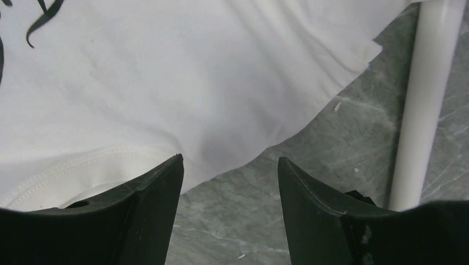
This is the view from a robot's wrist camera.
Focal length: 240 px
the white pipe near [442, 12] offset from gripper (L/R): right: 15.0 centimeters
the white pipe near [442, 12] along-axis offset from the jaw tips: 9.3 centimeters
